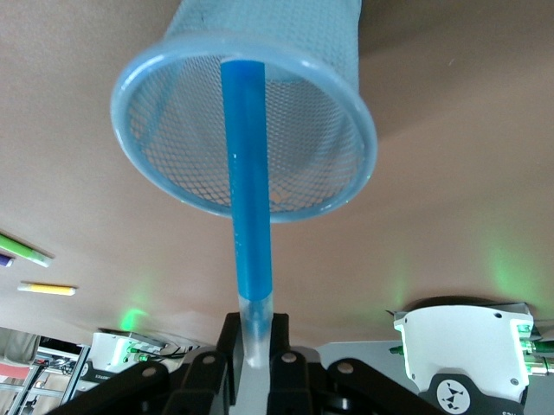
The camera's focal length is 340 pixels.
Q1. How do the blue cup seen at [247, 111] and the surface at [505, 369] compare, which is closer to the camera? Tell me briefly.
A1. The blue cup seen at [247, 111] sits closer.

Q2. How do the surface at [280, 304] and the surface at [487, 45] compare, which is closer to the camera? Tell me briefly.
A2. The surface at [487, 45] sits closer.

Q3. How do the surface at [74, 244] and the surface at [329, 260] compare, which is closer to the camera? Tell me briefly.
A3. The surface at [329, 260] sits closer.

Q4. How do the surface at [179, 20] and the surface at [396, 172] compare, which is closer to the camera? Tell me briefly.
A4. The surface at [179, 20] sits closer.

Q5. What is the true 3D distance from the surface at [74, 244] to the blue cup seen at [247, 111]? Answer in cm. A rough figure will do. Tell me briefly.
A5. It comes to 47 cm.

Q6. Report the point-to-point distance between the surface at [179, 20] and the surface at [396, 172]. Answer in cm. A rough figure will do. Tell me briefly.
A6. Looks like 20 cm.

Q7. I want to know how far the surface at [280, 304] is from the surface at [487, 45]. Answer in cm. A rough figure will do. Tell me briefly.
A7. 50 cm or so.

